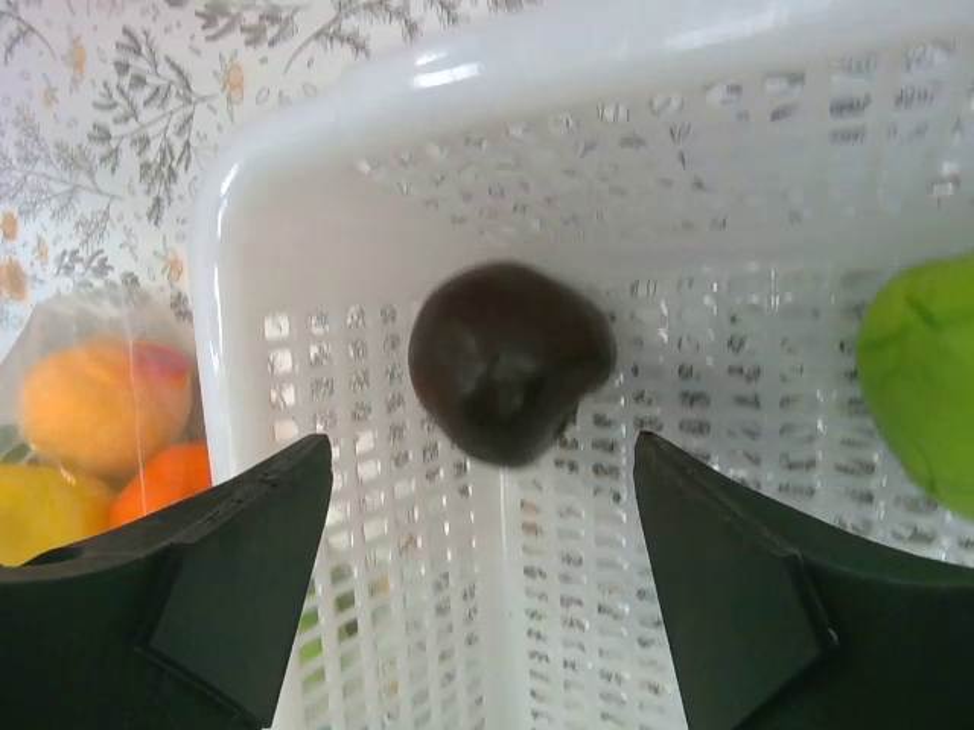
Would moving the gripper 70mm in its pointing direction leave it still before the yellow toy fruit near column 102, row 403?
Yes.
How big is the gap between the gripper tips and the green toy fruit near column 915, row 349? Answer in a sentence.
The green toy fruit near column 915, row 349 is located 97mm from the end effector's fingertips.
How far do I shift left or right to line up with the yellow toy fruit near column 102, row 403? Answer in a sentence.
To be in line with the yellow toy fruit near column 102, row 403, the fingertips should slide 190mm left.
